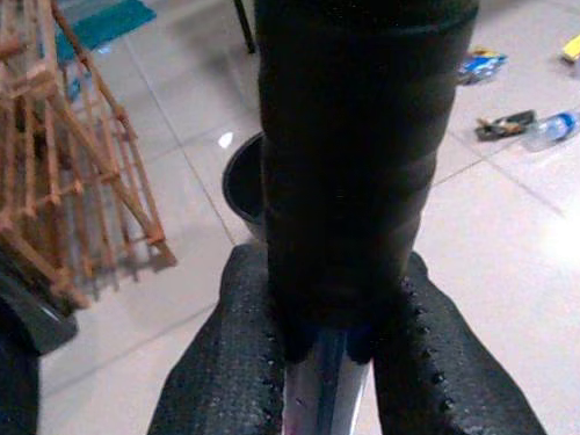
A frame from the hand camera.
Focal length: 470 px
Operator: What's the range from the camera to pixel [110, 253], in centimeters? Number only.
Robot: 103.5
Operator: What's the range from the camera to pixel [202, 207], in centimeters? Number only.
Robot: 107.0
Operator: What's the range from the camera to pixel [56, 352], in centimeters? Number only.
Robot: 89.9
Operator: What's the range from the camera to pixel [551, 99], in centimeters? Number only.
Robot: 102.7
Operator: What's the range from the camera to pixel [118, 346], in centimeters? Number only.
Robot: 87.3
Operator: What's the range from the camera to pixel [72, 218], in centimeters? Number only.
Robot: 113.2
